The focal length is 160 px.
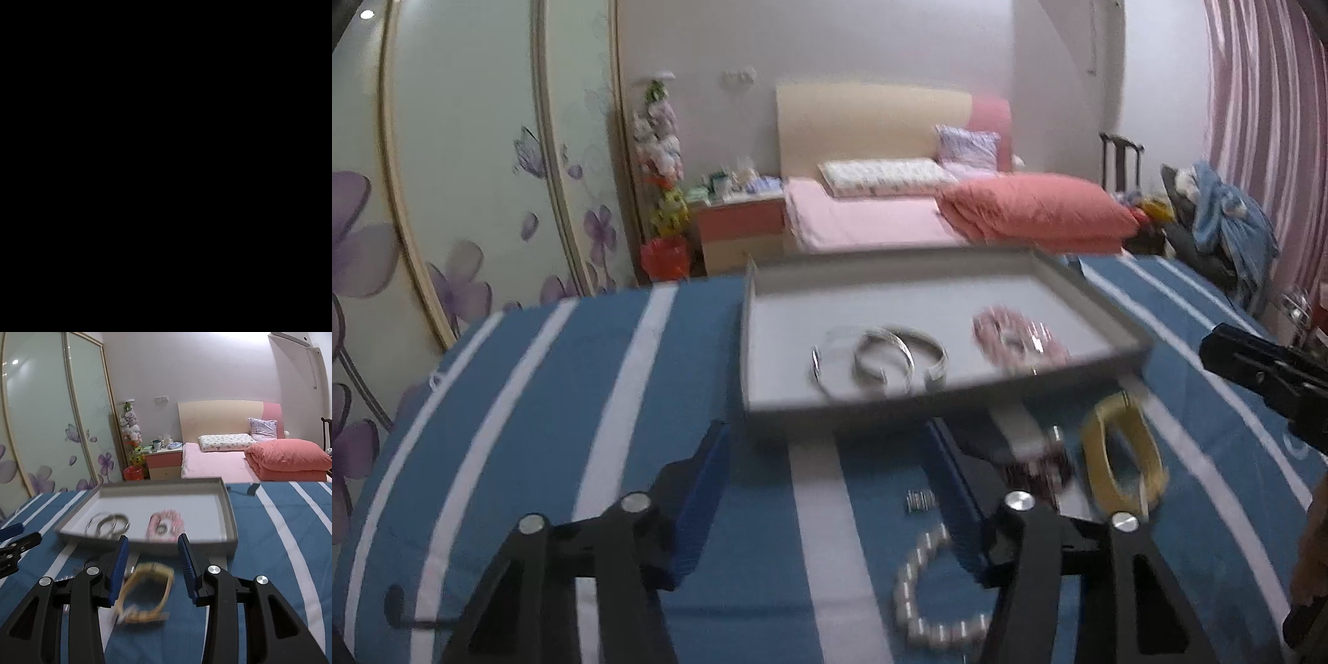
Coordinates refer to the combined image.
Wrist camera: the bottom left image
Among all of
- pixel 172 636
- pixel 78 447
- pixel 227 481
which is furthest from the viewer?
pixel 78 447

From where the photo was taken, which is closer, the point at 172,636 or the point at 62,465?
the point at 172,636

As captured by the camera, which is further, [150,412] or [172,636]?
[150,412]

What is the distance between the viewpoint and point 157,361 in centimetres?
162.0

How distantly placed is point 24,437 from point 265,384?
8.914ft

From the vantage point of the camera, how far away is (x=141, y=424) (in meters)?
2.099

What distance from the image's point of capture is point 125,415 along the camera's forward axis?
186.5 cm

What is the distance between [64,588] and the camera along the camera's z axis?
0.061 metres

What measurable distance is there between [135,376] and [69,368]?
3.232 feet

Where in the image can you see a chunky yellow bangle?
[145,594]

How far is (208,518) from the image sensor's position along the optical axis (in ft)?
0.981

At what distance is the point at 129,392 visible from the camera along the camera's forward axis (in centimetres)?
188.2

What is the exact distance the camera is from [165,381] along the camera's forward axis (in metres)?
1.761

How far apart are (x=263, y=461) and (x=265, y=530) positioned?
90.4cm

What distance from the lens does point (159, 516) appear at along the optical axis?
1.002 ft

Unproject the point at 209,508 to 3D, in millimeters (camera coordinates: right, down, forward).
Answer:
(88, 22, 324)

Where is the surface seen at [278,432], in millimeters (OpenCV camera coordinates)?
(1548, -873, 1724)

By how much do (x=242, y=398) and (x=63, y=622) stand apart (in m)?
2.452
